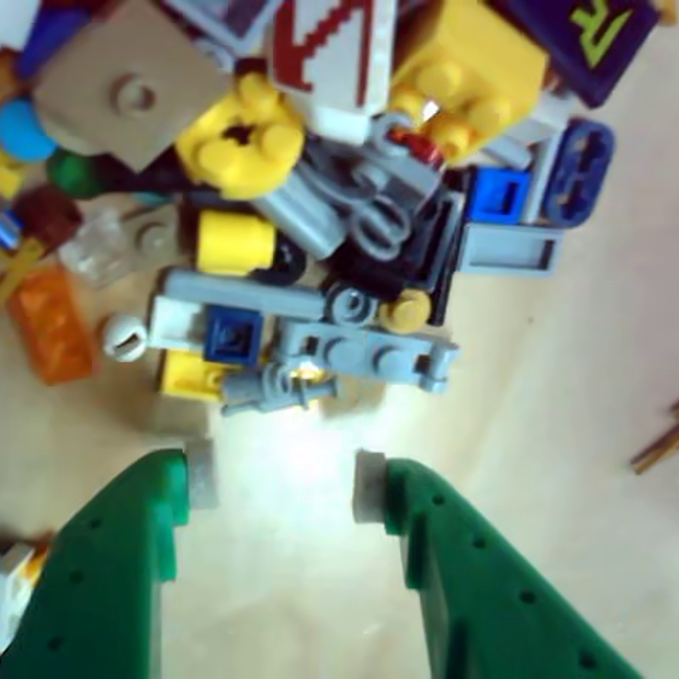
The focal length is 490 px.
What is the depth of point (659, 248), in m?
0.099
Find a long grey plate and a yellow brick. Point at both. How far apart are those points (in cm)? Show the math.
Long grey plate: at (307, 345), depth ≈ 9.4 cm
Yellow brick: at (188, 374), depth ≈ 9.4 cm
Offset in the image plane ≈ 2.3 cm
Depth offset = 9.4 - 9.4 = 0.0 cm
Straight-line distance = √(offset in the image plane² + depth offset²) = √(2.3² + 0.0²) = 2.3 cm
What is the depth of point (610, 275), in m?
0.100
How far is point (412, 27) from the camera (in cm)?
7.3
